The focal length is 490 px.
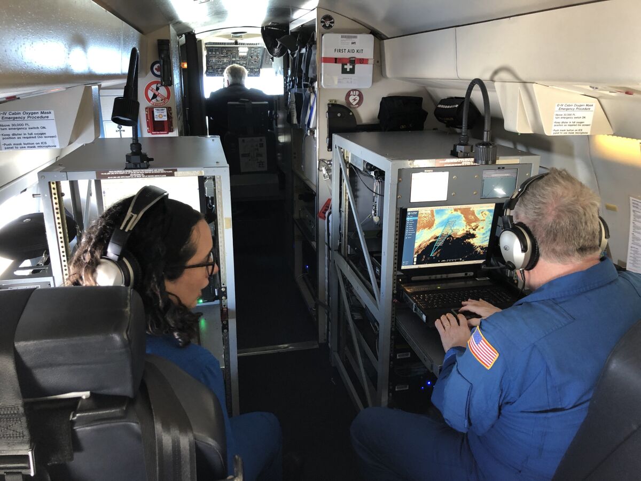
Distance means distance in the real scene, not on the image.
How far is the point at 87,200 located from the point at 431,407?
2171 mm

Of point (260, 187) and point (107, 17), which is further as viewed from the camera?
point (260, 187)

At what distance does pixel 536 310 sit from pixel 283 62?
4.39m

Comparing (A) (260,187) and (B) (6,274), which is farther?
(A) (260,187)

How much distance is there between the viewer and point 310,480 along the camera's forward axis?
2.71m

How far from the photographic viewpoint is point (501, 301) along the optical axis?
7.84 ft

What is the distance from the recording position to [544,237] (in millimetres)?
1760

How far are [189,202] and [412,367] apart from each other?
158 centimetres

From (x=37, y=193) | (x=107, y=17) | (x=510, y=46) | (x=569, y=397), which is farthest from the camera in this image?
(x=37, y=193)

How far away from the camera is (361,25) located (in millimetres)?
3480

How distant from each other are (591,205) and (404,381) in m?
1.53

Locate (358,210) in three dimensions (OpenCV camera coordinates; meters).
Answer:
(0.25, -0.20, 3.31)

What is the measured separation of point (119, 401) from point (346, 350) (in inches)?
110

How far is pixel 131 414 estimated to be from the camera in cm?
88

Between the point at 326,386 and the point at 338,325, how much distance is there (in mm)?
447

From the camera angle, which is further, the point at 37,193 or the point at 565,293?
the point at 37,193

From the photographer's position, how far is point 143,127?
14.9 feet

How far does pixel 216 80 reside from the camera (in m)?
10.2

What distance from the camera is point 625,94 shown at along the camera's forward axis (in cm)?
183

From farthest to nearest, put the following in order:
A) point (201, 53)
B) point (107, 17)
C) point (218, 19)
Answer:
1. point (201, 53)
2. point (218, 19)
3. point (107, 17)

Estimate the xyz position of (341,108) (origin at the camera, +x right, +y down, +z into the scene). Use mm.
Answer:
(148, -954, 3529)

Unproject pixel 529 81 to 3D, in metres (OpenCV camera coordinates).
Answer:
(0.89, -0.68, 2.08)

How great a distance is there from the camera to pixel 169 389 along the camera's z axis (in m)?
0.98
